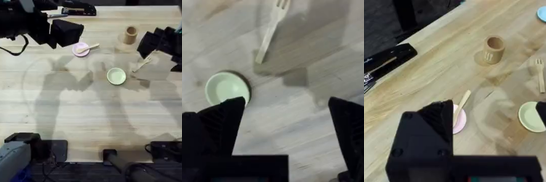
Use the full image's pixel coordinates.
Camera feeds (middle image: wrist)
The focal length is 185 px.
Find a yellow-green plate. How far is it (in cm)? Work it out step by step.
Position in the image: (226, 87)
Endpoints: (204, 87), (250, 88)
Size in the image = √((250 - 204)² + (88 - 87)²) = 46 px
Actual size ≈ 8.1 cm
Depth = focal length × actual size / size in the image = 185 × 8.1 / 46 = 32.6 cm
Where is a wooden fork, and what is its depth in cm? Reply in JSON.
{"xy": [273, 27], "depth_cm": 29.1}
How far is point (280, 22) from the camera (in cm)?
29.1
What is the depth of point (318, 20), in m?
0.287
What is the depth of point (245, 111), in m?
0.352
